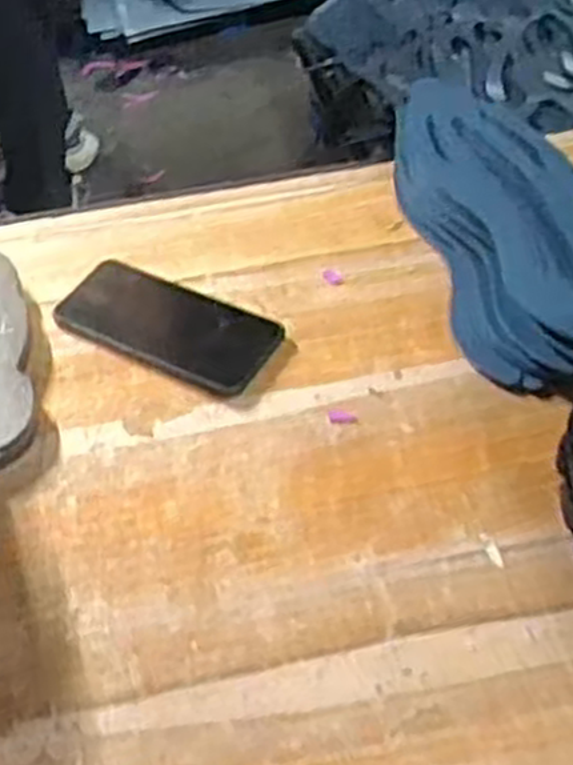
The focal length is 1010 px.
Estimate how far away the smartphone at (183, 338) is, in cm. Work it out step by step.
Edges: (72, 290), (265, 366)
True size across the line of sight ≈ 15.3 cm
Size in the image = √((265 − 72)² + (366 − 290)²) = 207 px
Distance = focal length × true size / size in the image = 1010 × 15.3 / 207 = 74.7 cm
